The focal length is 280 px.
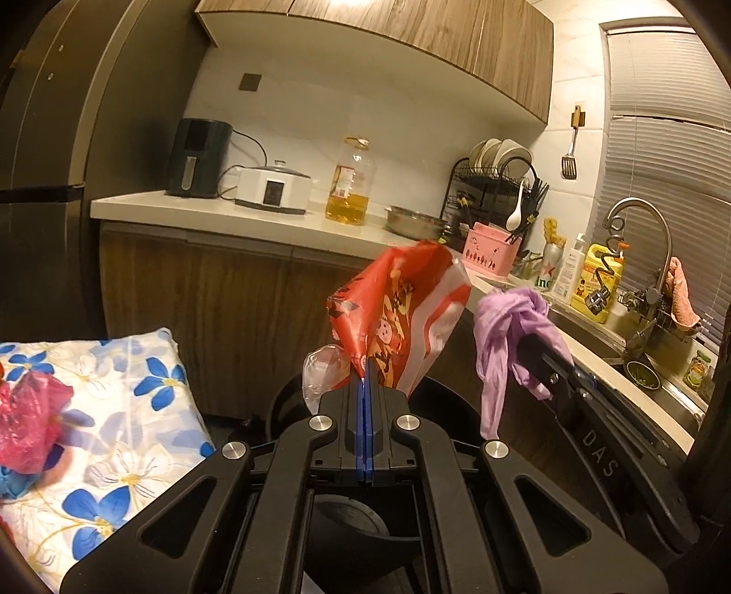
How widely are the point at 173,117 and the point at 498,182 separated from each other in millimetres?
1340

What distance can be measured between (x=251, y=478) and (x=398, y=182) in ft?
4.342

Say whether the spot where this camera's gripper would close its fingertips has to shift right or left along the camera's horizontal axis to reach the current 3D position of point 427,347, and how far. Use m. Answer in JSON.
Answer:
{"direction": "right", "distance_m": 0.039}

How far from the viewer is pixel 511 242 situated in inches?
26.92

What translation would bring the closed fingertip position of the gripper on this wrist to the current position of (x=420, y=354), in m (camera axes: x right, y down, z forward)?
(0.034, -0.002, 0.033)

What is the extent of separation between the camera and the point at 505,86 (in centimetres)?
79.8

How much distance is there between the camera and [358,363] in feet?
0.379

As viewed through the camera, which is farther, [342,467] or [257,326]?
[257,326]

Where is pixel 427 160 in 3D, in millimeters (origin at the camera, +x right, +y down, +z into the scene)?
(306, -663, 1215)

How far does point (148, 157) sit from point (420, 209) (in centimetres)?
122.5

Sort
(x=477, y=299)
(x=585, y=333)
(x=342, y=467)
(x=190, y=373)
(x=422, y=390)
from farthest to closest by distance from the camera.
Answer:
(x=190, y=373), (x=585, y=333), (x=477, y=299), (x=422, y=390), (x=342, y=467)

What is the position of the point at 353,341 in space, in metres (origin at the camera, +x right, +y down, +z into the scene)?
(-0.004, 0.018, 0.122)

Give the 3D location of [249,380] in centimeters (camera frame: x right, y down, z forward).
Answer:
(-36.1, 25.6, 81.6)

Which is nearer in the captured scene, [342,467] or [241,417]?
[342,467]

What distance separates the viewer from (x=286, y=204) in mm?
866

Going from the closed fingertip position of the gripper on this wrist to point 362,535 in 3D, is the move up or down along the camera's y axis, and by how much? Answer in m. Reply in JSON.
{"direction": "down", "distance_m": 0.113}

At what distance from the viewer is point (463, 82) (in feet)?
2.769

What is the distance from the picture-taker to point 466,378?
0.528 m

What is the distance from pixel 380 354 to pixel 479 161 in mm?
1173

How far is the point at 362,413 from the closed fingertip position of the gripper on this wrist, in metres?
0.040

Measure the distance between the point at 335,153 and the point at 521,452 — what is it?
1.224m

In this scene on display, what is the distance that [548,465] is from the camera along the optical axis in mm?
292

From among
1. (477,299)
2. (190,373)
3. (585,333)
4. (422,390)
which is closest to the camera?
(422,390)

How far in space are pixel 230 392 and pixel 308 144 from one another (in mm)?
1024

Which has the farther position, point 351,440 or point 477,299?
point 477,299

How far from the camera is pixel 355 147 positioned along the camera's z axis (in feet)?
3.119

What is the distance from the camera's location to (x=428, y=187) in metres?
1.268
